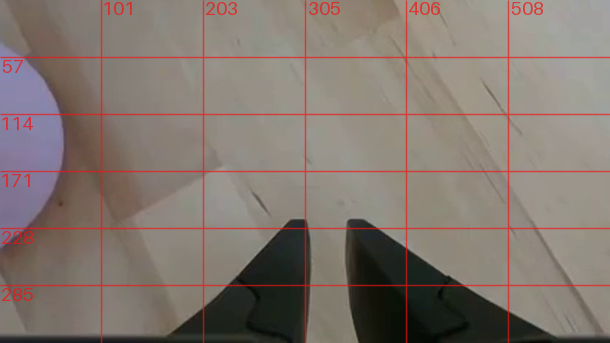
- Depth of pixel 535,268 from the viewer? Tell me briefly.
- Looks like 17.9 cm.
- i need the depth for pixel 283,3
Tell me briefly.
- 19.1 cm.
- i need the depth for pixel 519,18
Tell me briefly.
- 19.4 cm, roughly.
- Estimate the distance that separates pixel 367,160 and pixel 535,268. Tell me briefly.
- It comes to 7.5 cm.
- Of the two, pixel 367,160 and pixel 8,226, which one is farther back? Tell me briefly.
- Pixel 367,160 lies farther out.
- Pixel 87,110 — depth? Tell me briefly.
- I'd say 18.2 cm.
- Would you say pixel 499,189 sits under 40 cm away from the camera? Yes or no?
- Yes.
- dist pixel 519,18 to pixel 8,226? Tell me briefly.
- 20.9 cm or so.
